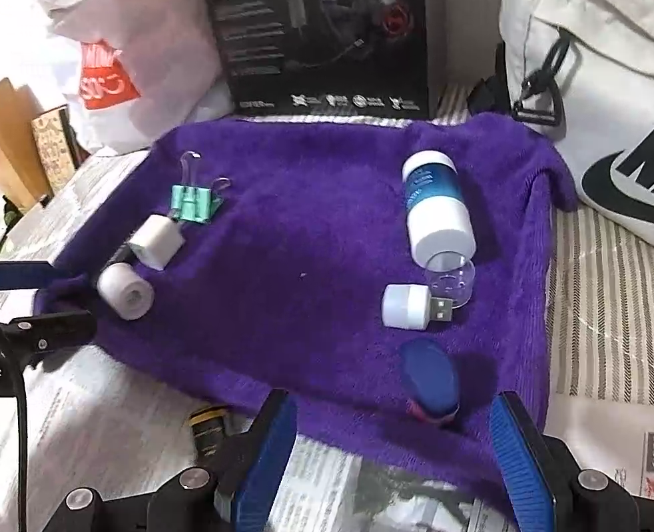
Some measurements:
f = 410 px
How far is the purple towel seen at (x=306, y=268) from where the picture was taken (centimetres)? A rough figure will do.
Roughly 26cm
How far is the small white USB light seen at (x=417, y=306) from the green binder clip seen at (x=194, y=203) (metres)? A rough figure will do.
Roughly 0.20m
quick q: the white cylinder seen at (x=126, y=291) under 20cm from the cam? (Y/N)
N
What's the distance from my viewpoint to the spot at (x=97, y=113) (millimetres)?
Roughly 379mm
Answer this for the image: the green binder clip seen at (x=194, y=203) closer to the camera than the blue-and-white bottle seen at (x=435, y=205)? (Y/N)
N
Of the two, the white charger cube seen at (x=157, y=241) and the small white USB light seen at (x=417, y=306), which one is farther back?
The white charger cube
